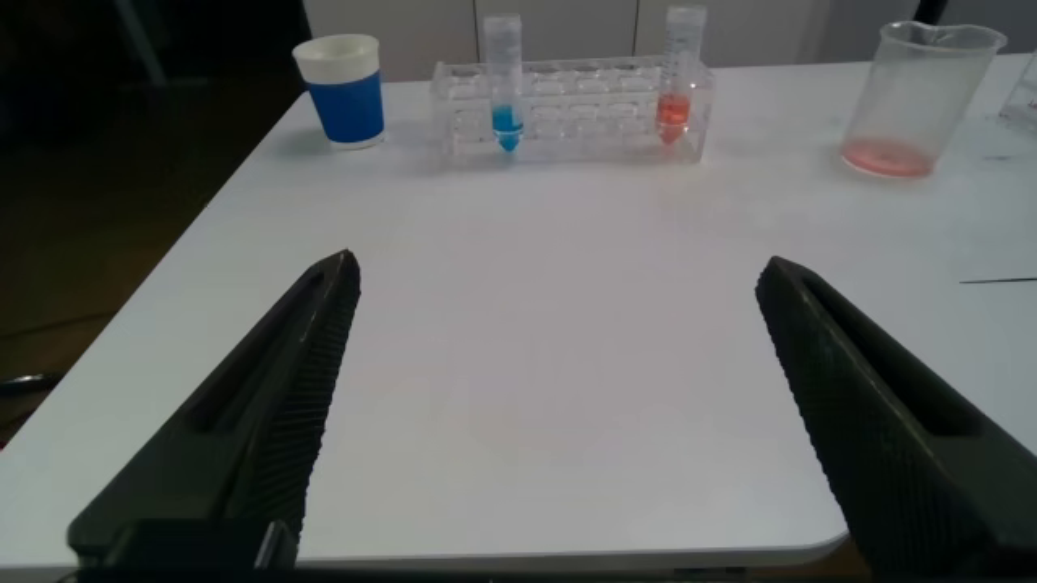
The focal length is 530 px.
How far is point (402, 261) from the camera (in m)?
0.375
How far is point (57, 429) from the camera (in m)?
0.277
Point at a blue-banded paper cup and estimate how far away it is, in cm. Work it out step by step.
Position in the image: (336, 59)
Edge pixels: (335, 36), (342, 148)
Size in the image = sqrt((342 - 335)^2 + (148 - 36)^2) = 112 px
Real size: about 10.5 cm
Distance from the camera = focal length * real size / size in the image = 530 * 10.5 / 112 = 49.7 cm
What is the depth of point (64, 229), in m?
1.895
